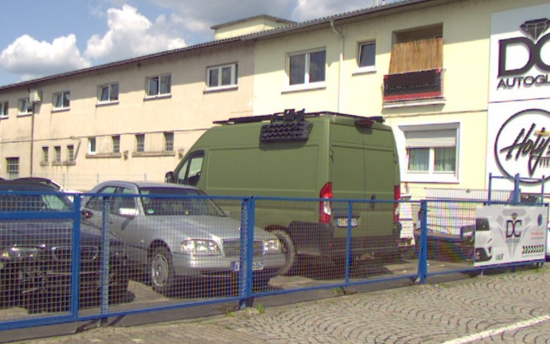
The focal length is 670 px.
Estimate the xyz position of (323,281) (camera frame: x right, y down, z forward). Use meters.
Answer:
(0.69, 1.55, 9.96)

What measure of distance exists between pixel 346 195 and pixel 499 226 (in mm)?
3357

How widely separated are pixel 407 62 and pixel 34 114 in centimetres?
2484

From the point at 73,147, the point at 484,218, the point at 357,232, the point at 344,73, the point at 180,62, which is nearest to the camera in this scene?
the point at 357,232

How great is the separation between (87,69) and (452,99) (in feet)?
64.6

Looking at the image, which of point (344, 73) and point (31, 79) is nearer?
point (344, 73)

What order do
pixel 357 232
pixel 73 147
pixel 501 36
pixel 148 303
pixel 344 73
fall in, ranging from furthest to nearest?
pixel 73 147 → pixel 344 73 → pixel 501 36 → pixel 357 232 → pixel 148 303

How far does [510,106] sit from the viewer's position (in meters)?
20.3

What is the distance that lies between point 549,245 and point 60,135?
2876cm

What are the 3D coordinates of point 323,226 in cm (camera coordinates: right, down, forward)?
(60, 69, 876)

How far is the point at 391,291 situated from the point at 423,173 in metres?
13.1

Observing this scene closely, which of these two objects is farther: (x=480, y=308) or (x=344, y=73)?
(x=344, y=73)

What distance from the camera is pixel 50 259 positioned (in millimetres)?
6670

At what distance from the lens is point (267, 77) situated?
26.5 m

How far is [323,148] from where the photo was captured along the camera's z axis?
1041cm

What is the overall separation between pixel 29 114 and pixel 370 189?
32.6 meters

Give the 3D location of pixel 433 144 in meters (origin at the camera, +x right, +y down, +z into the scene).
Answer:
(4.88, -0.82, 22.12)

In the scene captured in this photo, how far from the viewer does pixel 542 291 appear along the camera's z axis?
1050 cm

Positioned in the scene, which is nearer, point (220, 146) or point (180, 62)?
point (220, 146)

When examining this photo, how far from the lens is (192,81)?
96.7 feet

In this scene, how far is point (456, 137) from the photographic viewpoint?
70.9 ft

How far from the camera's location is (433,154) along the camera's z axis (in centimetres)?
2207

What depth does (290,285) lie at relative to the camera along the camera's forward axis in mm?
9471
